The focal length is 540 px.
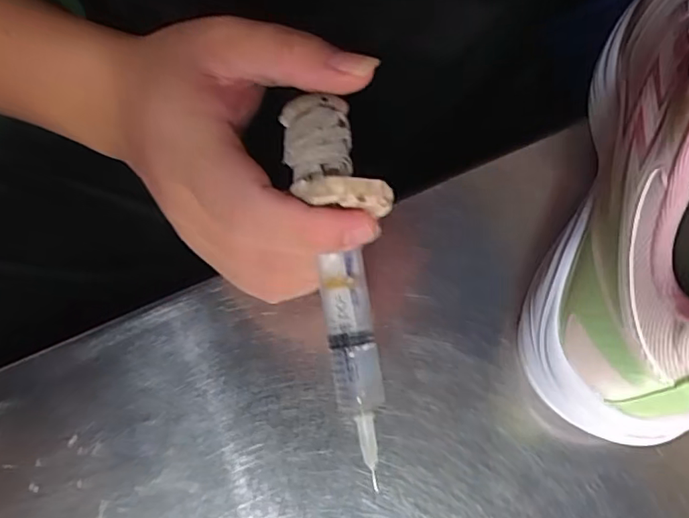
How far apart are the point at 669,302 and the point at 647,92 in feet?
0.317

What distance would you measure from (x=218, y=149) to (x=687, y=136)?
153mm

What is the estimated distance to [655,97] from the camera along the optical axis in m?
0.204

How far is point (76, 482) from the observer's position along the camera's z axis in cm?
23.2

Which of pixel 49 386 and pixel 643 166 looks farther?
pixel 49 386

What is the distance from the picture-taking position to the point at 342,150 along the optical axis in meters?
0.181

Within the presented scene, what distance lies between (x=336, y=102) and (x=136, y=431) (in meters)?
0.166

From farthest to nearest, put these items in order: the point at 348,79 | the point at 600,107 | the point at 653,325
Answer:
the point at 600,107
the point at 348,79
the point at 653,325

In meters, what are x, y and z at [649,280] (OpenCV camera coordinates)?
(0.095, 0.007, 0.167)

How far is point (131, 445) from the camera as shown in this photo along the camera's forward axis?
23.6 cm

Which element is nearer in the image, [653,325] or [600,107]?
[653,325]

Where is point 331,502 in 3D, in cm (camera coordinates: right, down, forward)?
(-0.6, 10.3, 22.7)

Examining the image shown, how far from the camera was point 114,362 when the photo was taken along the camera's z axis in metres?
0.248

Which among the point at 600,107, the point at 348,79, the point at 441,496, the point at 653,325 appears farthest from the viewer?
the point at 600,107

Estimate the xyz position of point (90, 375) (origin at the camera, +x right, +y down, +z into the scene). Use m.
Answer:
(-0.117, 0.054, 0.247)

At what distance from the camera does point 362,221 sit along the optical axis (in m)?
0.173

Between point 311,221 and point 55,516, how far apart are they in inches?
6.87

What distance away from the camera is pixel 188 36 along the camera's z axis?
198mm

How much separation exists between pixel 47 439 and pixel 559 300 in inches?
8.97

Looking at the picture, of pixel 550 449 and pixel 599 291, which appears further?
pixel 550 449

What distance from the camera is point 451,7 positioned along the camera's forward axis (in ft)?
0.940

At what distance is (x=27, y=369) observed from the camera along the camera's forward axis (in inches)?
9.81

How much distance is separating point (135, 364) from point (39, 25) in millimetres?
158
